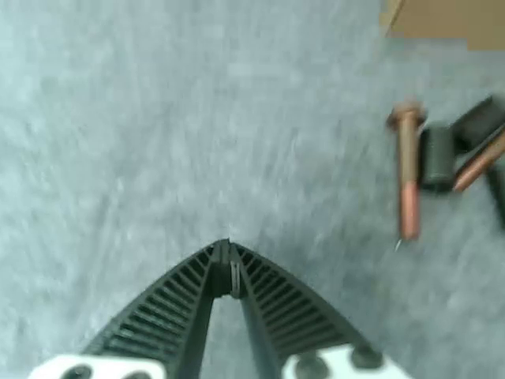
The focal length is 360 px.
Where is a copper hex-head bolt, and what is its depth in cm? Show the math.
Pixel: (407, 116)
Endpoints: (406, 102), (406, 239)
Size in pixels = 239 - 102 = 137 px
True size ≈ 7.7 cm
Distance from the camera = focal length * true size / size in pixels = 360 * 7.7 / 137 = 20.2 cm
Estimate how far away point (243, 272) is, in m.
0.111
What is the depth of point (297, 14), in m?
0.238
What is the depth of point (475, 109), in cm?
20.1
